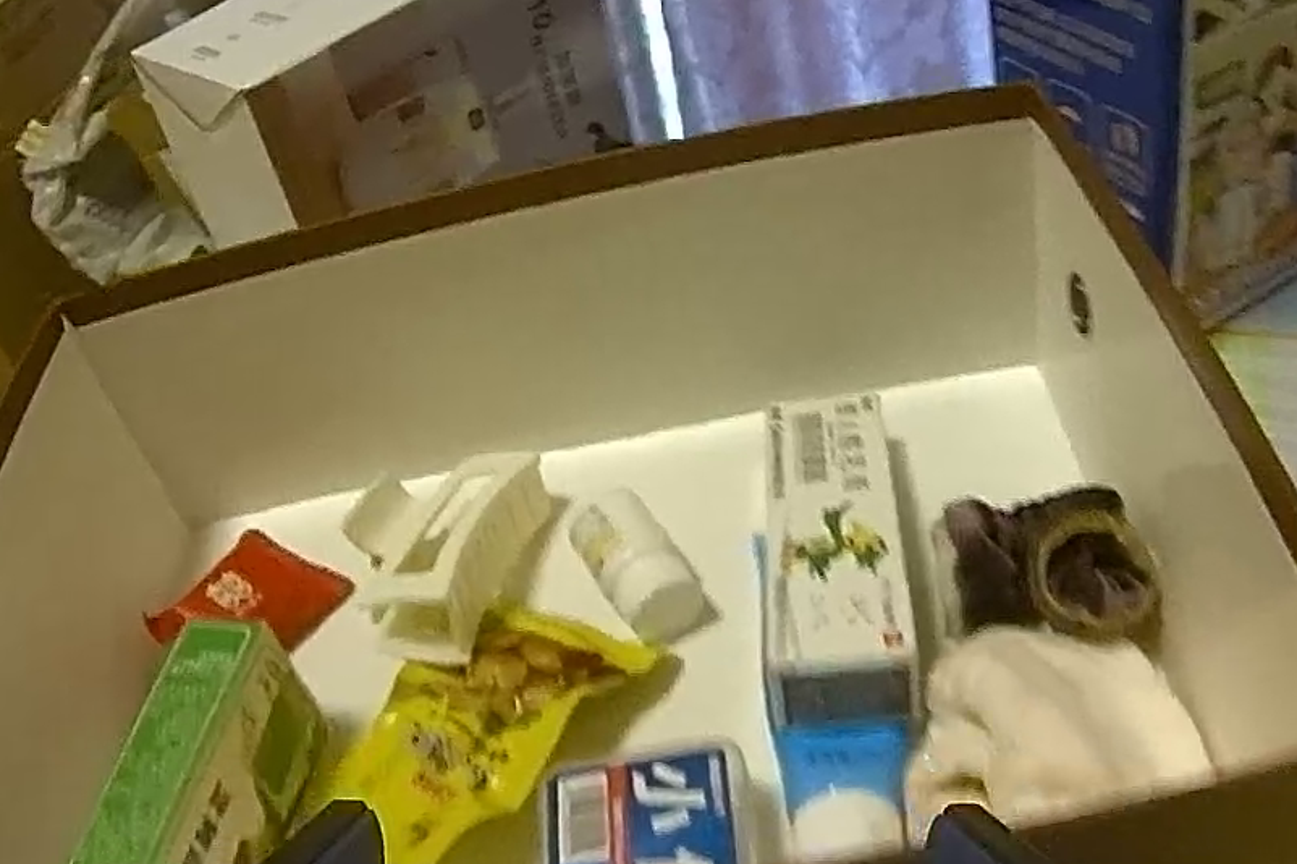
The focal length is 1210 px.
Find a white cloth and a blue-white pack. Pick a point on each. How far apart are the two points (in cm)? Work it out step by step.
White cloth: pixel (1063, 728), depth ≈ 27.3 cm
Blue-white pack: pixel (647, 824), depth ≈ 29.9 cm
Offset in the image plane ≈ 10.2 cm
Depth offset = 29.9 - 27.3 = 2.6 cm
Total distance = √(offset in the image plane² + depth offset²) = √(10.2² + 2.6²) = 10.5 cm
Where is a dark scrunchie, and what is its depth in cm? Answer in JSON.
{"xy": [1076, 557], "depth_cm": 31.9}
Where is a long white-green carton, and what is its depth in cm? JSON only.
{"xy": [835, 549], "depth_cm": 34.0}
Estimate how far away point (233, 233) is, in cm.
54.6
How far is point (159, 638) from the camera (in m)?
0.389
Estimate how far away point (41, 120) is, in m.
1.058
